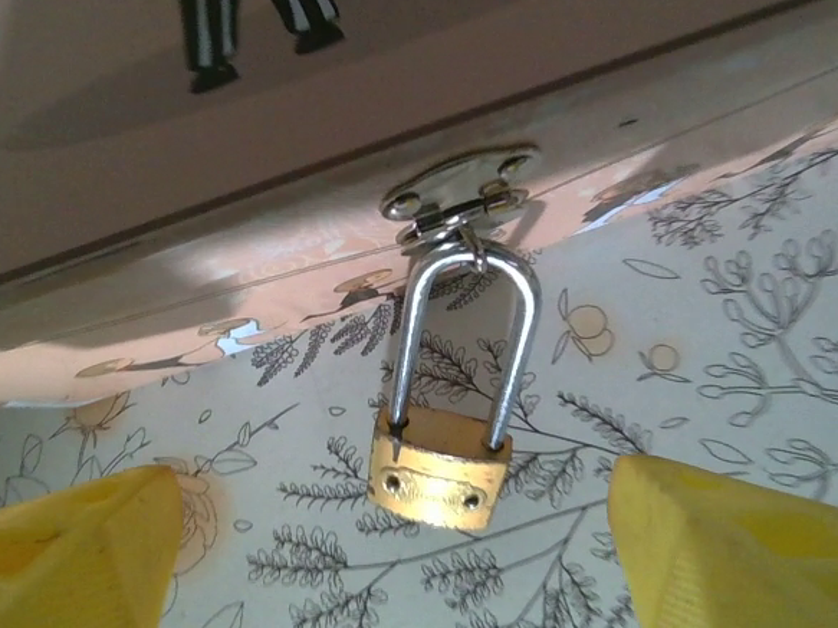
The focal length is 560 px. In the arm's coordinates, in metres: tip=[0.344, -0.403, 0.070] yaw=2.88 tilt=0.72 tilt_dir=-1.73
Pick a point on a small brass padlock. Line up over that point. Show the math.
Small brass padlock: at (440, 463)
Spot straight below the gripper: (404, 477)
Gap right in the picture ~ 0.009 m
Gap up in the picture ~ 0.002 m
Picture right, in the arm's axes = (cos(yaw), sin(yaw)) = (cos(2.88), sin(2.88)) = (-0.966, 0.259)
Picture up, in the arm's axes = (-sin(yaw), cos(yaw)) = (-0.259, -0.966)
Move = gap right * picture right + gap up * picture up = 0.009 * (-0.966, 0.259) + 0.002 * (-0.259, -0.966) = (-0.009, 0.000) m
New position = tip + move = (0.344, -0.403) + (-0.009, 0.000) = (0.335, -0.403) m
Distance to move = sqrt((-0.009)**2 + 0.000**2) = 0.009 m
Lined up already (within 0.02 m)? 0.009 < 0.02, so yes
